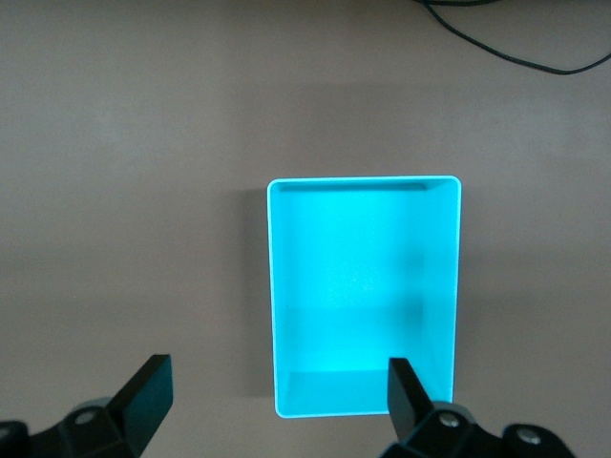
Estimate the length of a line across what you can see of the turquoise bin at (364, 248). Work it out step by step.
Real size ~ 32.4 cm
Edge pixels: (363, 178), (368, 413)
Size in the image = sqrt((368 - 363)**2 + (413 - 178)**2) = 235 px
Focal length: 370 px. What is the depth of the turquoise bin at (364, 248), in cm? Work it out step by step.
Depth = focal length * real size / size in the image = 370 * 32.4 / 235 = 51.0 cm
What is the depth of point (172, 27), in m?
0.514
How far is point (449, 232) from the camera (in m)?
0.479
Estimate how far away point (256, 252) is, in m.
0.560
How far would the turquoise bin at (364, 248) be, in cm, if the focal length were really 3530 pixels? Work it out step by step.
Depth = focal length * real size / size in the image = 3530 * 32.4 / 235 = 486.7 cm
